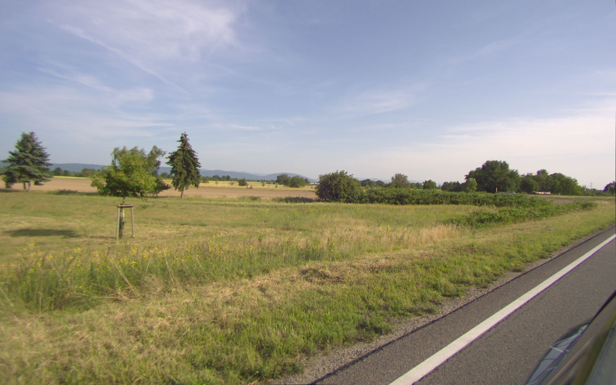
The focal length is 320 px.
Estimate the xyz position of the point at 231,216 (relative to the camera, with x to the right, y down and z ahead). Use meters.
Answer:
(-5.07, 1.84, 22.19)

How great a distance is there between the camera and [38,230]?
15326 millimetres

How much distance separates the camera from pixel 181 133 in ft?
158

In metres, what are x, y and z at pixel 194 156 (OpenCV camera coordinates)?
(-16.61, -4.70, 48.52)

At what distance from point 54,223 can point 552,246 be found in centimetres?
2280

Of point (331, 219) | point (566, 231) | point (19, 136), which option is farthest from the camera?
point (19, 136)

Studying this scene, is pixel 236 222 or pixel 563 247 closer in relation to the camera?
pixel 563 247

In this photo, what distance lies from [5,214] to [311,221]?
20.9 meters

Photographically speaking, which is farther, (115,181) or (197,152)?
(197,152)

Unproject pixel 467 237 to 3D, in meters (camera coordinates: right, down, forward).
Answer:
(5.97, 1.71, 11.63)

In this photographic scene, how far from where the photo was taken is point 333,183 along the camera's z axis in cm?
3907

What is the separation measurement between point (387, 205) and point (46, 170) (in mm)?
58618

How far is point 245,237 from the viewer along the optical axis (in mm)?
13808

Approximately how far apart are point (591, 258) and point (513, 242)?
224 cm

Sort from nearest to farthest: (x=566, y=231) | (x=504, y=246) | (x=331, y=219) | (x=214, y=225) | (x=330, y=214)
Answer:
(x=504, y=246), (x=566, y=231), (x=214, y=225), (x=331, y=219), (x=330, y=214)

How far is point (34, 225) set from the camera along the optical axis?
1714 centimetres

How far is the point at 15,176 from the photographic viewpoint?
53.5 m

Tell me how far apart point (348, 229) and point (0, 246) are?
1396 cm

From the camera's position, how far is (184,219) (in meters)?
20.0

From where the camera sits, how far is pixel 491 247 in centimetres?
837

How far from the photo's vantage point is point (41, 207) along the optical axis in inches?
985

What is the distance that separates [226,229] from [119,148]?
39206 mm

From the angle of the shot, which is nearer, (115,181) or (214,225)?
(115,181)
